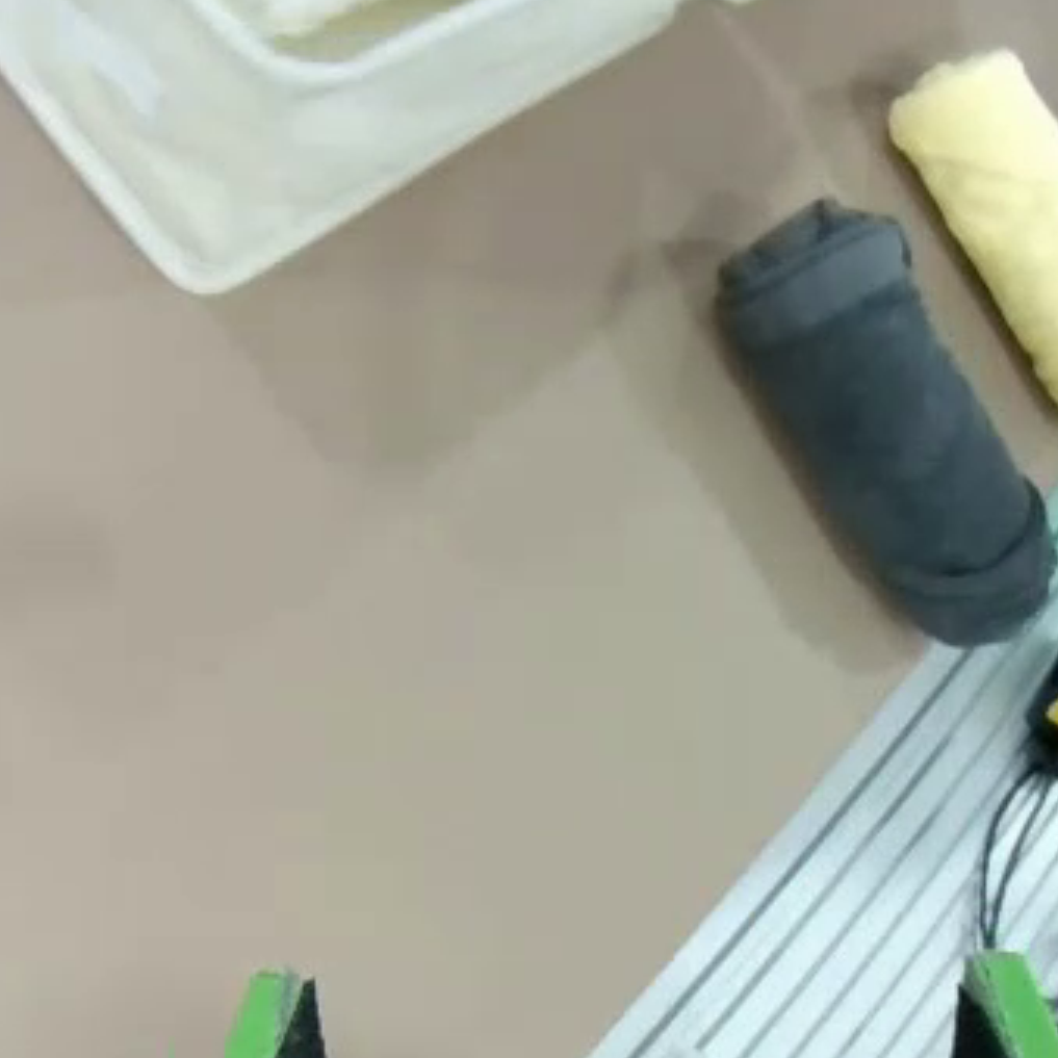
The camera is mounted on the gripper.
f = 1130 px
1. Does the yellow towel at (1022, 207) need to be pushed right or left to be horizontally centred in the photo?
left
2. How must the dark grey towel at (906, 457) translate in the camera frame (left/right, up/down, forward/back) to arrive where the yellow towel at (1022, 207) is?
right: 86mm, up: 147mm, forward: 64mm
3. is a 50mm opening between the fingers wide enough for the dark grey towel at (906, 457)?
nope
